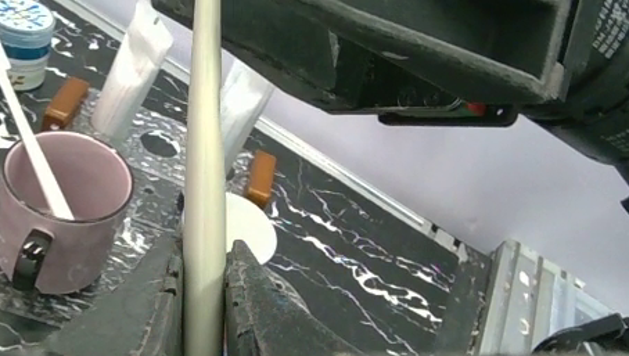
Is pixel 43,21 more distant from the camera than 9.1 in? yes
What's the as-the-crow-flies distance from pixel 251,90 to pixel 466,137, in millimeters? 336 mm
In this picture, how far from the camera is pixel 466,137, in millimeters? 699 mm
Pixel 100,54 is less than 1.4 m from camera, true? yes
